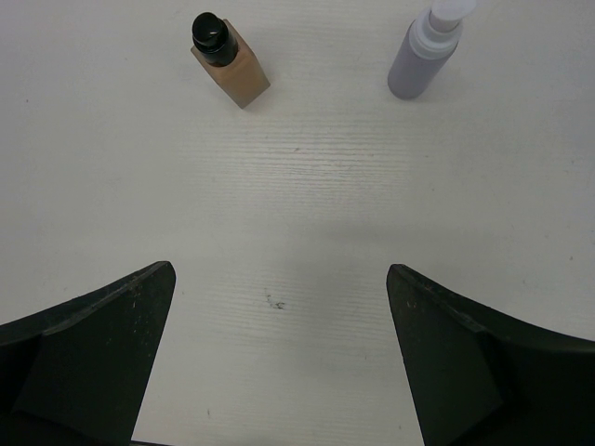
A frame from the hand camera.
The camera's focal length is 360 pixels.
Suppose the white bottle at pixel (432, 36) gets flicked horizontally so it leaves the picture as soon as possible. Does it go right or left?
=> right
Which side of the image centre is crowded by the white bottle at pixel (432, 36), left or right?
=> right
